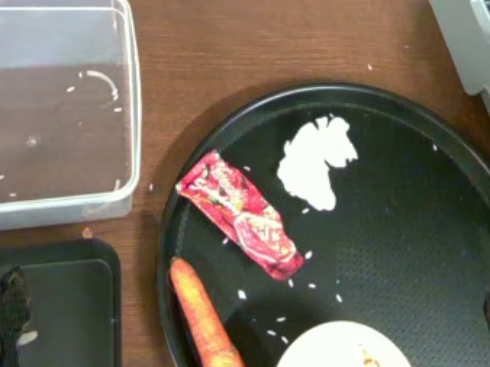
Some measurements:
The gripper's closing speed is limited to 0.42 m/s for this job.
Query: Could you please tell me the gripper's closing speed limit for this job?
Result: The gripper's closing speed limit is 0.42 m/s.
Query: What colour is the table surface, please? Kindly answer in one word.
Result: Brown
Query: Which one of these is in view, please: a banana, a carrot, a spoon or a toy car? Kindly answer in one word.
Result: Carrot
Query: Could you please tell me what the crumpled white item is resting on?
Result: The crumpled white item is resting on the round black tray.
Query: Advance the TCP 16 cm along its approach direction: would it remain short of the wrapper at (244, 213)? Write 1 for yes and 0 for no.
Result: 1
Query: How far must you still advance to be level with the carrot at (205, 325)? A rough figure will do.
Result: 19 cm
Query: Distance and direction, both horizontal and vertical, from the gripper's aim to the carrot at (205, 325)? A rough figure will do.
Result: 4 cm to the left, 24 cm down
